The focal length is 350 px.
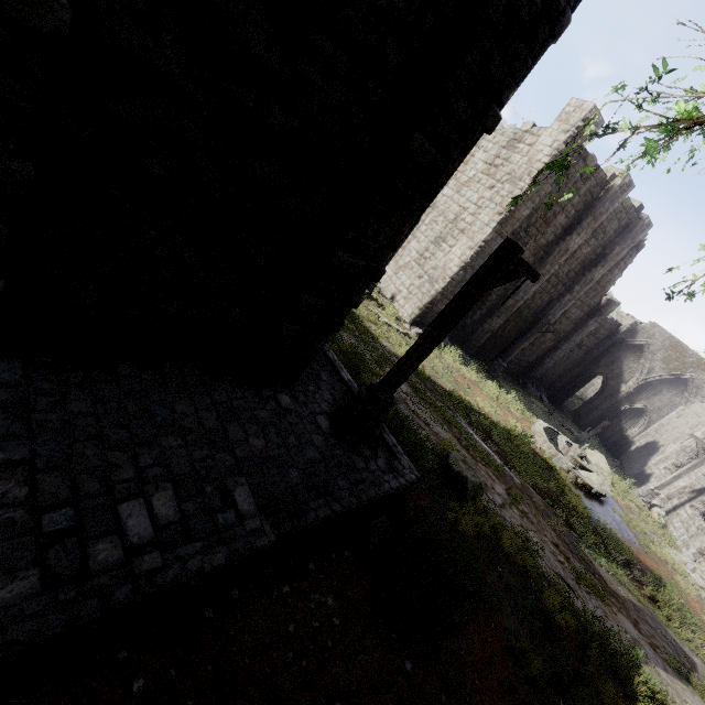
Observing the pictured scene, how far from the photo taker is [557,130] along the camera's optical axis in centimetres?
1560

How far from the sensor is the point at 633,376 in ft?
96.2

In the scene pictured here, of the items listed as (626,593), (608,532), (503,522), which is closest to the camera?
(503,522)

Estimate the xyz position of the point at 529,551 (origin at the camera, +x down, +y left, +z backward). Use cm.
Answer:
(526, -468, -933)

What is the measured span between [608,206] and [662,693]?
65.3 ft

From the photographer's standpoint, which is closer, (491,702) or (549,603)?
(491,702)

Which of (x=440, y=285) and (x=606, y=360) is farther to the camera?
(x=606, y=360)

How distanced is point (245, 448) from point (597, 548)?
1272 cm

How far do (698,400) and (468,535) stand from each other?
102ft

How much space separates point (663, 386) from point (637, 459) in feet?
21.2

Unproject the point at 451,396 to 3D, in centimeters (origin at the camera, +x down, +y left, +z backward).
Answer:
(185, -420, -1501)

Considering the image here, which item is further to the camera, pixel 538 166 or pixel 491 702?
pixel 538 166

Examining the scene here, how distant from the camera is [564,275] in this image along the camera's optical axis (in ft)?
72.0

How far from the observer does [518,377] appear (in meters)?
27.9

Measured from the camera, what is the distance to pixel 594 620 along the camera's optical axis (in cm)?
867

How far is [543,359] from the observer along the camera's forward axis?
90.8 feet

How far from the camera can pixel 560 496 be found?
44.2 feet

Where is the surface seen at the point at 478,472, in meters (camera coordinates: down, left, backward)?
(3.76, -3.97, -11.09)

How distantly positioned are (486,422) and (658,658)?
7.84m

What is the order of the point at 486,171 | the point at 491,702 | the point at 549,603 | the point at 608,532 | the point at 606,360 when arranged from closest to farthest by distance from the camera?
1. the point at 491,702
2. the point at 549,603
3. the point at 608,532
4. the point at 486,171
5. the point at 606,360

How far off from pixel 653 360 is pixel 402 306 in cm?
2281

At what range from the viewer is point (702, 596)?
1394cm

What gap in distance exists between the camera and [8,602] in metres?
3.03
